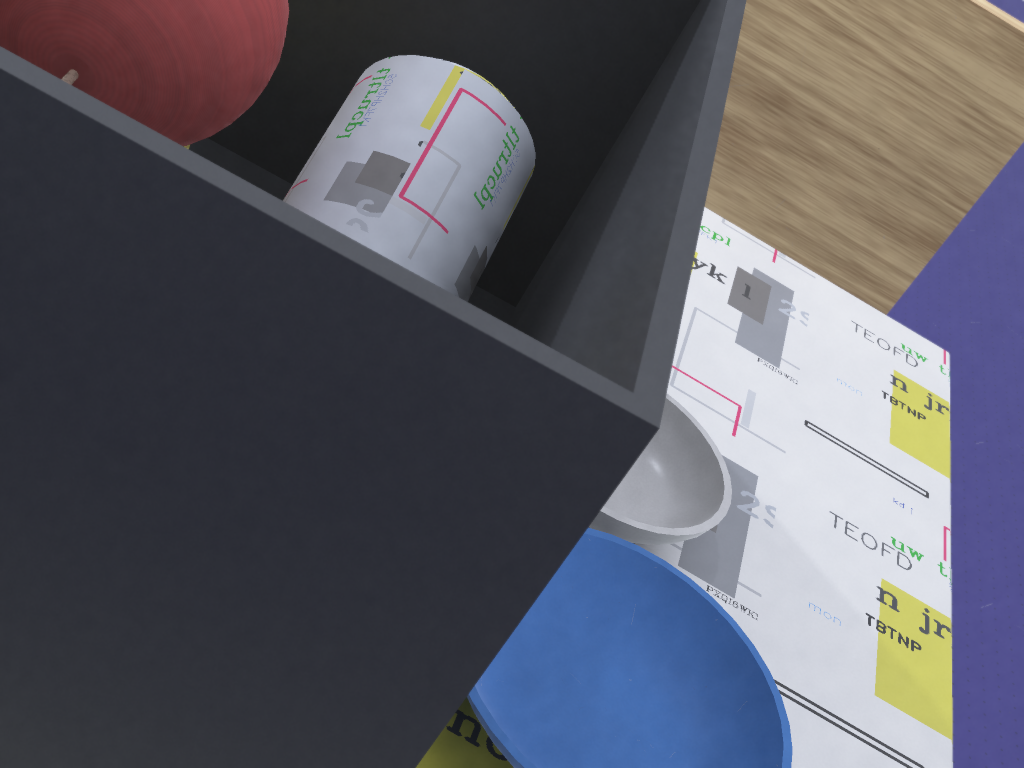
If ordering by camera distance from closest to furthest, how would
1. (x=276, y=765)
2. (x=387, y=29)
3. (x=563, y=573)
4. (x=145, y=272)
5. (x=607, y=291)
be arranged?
(x=145, y=272) → (x=276, y=765) → (x=607, y=291) → (x=563, y=573) → (x=387, y=29)

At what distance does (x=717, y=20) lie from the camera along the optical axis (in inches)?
16.03

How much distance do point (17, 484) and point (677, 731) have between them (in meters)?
0.233

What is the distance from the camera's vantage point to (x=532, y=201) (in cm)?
54.2

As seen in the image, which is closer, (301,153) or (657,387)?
(657,387)

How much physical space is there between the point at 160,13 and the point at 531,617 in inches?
7.97

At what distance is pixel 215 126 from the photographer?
376 mm

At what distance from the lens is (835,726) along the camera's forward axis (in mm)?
474

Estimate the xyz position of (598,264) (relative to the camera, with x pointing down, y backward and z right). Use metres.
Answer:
(-0.031, -0.376, 0.022)

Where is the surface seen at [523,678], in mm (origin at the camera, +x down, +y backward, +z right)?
(84, -419, 3)

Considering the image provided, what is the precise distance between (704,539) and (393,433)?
0.958 feet

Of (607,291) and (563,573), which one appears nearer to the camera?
(607,291)

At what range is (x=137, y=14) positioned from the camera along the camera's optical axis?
13.48 inches

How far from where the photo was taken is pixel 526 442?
238 millimetres

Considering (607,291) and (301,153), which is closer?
(607,291)

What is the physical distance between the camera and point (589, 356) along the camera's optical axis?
1.000 feet

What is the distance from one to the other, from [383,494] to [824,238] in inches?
27.95

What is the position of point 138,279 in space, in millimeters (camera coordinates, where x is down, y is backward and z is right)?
(-17, -236, -60)

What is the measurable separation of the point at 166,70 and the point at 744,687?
0.794 ft

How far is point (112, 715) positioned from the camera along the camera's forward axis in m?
0.292

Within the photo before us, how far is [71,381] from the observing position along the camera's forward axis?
25.0cm

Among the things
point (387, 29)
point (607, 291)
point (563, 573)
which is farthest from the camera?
point (387, 29)

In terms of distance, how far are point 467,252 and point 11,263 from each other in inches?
7.57
